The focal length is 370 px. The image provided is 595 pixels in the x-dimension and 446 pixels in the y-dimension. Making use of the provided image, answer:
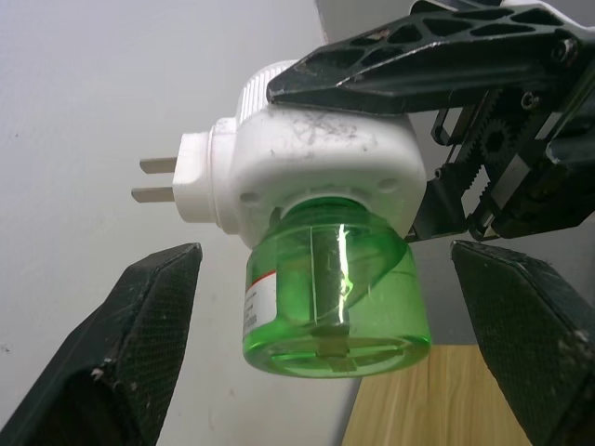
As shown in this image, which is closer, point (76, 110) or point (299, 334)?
point (299, 334)

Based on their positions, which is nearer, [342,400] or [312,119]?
[312,119]

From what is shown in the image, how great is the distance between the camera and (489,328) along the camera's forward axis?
0.082 m

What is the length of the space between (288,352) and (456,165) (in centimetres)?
9.9

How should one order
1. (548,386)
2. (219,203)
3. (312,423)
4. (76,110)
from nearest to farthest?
(548,386) < (219,203) < (76,110) < (312,423)

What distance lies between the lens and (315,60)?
8.9cm

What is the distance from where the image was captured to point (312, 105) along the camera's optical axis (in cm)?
8.6

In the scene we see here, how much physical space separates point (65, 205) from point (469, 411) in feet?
1.449

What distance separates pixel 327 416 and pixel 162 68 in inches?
16.59

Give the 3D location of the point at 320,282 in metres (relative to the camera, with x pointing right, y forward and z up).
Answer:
(0.005, 0.080, -0.013)

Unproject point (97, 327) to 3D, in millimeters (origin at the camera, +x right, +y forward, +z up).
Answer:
(-34, 63, -18)

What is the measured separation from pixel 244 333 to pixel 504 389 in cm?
5.9

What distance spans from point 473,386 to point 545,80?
0.446 meters

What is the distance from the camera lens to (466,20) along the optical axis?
0.090 m

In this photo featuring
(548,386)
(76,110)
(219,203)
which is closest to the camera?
(548,386)

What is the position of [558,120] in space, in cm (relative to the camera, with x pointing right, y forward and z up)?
(6.8, 9.4, 2.6)

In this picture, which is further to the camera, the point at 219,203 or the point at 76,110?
the point at 76,110

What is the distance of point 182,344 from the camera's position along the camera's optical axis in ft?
0.271

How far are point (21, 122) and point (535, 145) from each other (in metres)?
0.236

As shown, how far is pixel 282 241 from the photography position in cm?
8.6

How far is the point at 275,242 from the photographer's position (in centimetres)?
8.6

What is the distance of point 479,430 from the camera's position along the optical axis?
38.1 cm

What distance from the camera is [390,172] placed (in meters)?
0.086
